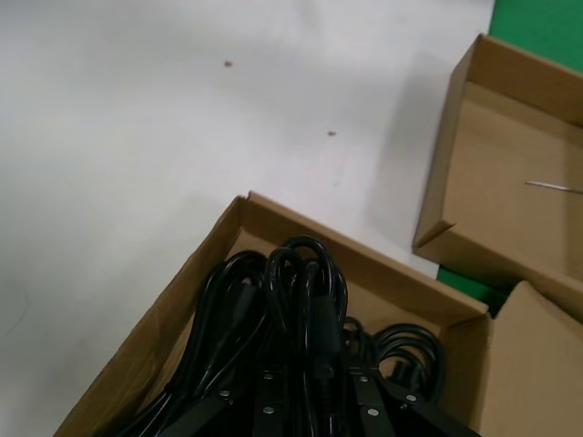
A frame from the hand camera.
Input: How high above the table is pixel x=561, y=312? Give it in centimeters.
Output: It's 2.8 cm up.
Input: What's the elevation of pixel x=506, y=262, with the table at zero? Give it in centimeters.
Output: Its height is 4.7 cm.
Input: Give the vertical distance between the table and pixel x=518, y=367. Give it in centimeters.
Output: It's 3.7 cm up.
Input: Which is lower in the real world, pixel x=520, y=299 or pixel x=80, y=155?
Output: Pixel x=80, y=155 is lower.
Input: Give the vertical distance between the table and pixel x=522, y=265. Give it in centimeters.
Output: Its height is 5.1 cm.
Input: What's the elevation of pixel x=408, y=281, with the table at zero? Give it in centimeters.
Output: It's 4.7 cm up.
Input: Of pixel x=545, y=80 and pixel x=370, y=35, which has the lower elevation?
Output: Pixel x=370, y=35 is lower.
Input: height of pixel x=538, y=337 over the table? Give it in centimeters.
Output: It's 3.2 cm up.
